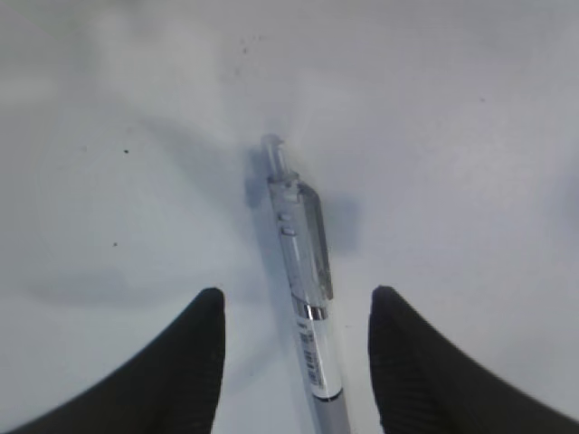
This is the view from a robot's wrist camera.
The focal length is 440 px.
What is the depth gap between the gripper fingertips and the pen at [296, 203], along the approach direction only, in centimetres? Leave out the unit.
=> 3
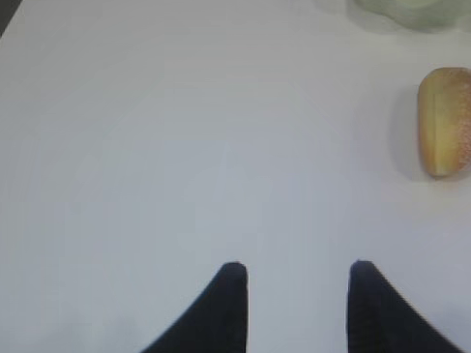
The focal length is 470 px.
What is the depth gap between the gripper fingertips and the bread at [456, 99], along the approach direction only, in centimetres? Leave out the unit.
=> 28
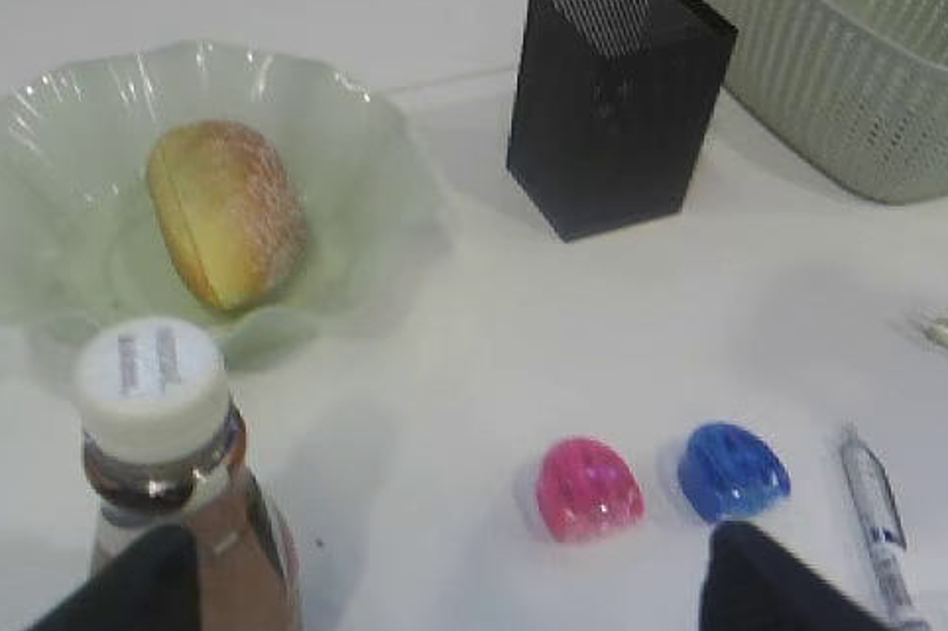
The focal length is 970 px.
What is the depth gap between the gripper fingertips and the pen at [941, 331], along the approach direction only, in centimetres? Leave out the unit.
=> 33
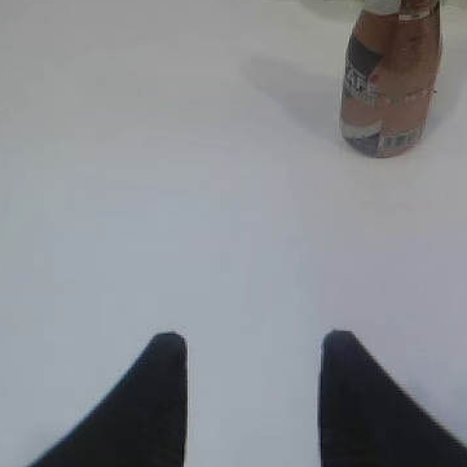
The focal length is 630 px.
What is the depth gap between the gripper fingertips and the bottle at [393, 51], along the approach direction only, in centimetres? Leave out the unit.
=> 28
